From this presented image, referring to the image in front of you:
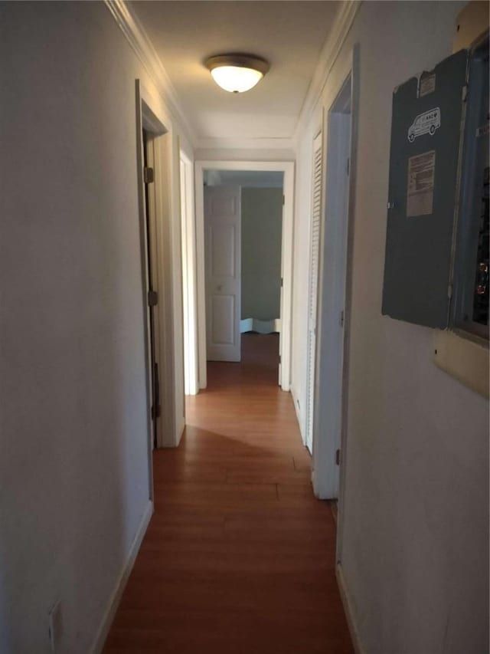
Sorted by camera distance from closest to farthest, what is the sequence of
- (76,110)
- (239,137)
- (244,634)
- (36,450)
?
(36,450) → (76,110) → (244,634) → (239,137)

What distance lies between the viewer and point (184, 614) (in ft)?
5.84

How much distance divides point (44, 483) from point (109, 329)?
66cm

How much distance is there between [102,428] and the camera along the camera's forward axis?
1646 millimetres

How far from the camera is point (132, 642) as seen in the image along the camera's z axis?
64.9 inches

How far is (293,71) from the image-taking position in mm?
2412

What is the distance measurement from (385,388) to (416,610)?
0.54m

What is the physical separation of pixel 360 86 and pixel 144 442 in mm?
1830

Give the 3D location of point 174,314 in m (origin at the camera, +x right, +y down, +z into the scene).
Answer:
(-0.49, -0.08, 3.08)

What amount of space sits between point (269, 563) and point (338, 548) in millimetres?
345

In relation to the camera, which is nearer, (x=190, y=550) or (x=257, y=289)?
(x=190, y=550)

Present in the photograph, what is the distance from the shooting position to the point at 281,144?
408 centimetres

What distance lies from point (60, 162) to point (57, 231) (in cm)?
20

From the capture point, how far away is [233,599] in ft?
6.10

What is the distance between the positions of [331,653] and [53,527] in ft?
3.61

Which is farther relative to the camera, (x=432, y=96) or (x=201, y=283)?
(x=201, y=283)

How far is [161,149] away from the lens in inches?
110

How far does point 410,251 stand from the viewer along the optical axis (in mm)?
1011

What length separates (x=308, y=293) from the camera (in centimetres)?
325

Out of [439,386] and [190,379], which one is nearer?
[439,386]

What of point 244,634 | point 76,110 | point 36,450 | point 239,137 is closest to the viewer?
point 36,450

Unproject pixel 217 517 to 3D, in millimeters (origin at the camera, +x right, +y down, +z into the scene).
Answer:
(-146, 1023, 2408)

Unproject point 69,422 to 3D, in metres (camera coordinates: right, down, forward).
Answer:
(-0.52, 0.28, 1.33)
